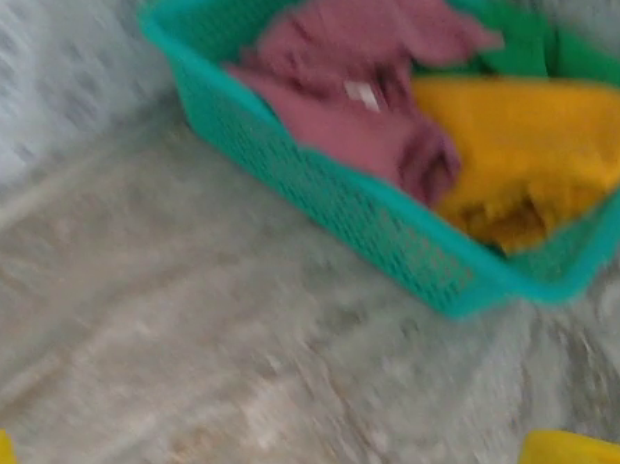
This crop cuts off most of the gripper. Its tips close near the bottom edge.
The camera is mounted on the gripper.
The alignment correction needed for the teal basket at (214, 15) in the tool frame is 4 cm left and 6 cm up.
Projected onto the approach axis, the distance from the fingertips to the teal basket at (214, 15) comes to 41 cm.
